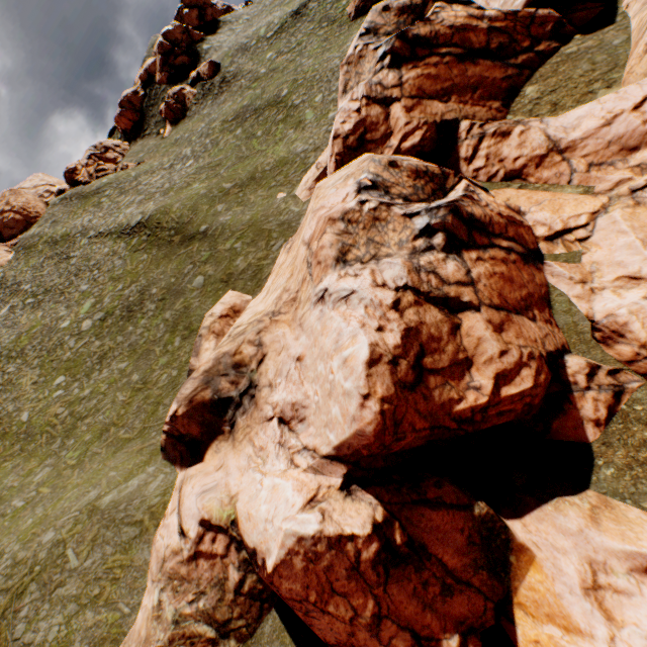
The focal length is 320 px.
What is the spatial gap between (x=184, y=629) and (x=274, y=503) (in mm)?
6095

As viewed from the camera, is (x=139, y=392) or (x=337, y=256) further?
(x=139, y=392)

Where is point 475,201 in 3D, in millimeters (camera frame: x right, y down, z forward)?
(6676, -5345, 14195)

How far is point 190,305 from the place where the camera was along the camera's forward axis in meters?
26.7

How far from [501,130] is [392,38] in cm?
967

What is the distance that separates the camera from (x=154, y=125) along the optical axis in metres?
57.8

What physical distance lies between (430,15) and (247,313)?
22.7 m

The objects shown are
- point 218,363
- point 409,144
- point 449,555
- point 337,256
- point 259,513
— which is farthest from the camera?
point 409,144

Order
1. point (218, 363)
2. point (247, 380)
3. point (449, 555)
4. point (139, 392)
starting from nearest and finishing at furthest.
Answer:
1. point (449, 555)
2. point (247, 380)
3. point (218, 363)
4. point (139, 392)

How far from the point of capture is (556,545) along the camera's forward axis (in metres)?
9.77

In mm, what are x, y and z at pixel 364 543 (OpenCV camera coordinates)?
(1257, 6749, 9930)

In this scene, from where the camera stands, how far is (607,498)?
1033 centimetres

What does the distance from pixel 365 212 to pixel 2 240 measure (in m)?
63.2

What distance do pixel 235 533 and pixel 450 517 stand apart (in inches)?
338

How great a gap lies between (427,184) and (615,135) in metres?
8.54

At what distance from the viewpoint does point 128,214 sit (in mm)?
38656

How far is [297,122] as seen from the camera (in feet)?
112

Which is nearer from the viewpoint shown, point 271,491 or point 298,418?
point 271,491

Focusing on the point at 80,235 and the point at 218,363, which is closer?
the point at 218,363

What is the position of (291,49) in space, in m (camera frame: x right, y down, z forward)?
(-4.41, -37.97, 44.75)

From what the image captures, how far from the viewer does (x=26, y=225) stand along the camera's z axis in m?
49.6

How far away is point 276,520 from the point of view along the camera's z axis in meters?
11.1

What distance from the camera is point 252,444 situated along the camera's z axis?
1512cm
